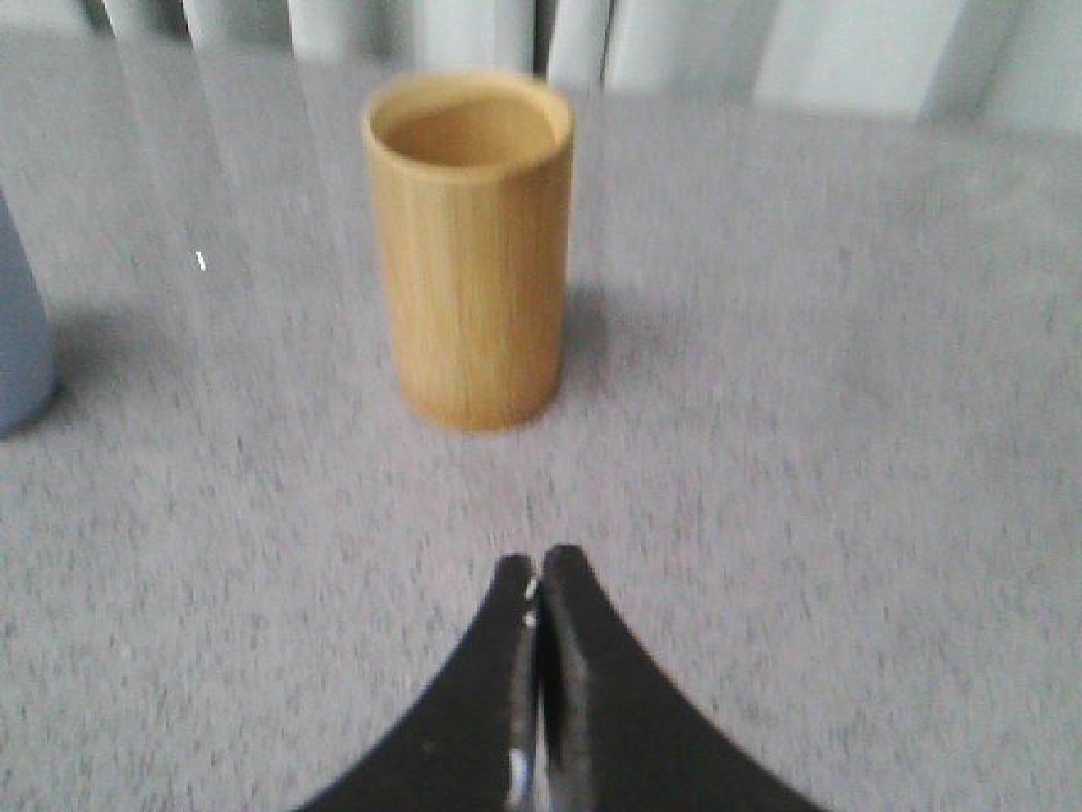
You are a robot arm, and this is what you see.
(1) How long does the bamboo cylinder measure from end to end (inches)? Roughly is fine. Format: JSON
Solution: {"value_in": 6}
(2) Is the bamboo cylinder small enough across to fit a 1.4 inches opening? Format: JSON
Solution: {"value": false}
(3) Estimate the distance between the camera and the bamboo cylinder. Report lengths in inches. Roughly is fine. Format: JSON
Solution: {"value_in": 14}
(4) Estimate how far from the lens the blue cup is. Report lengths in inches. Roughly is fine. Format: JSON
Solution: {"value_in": 14}
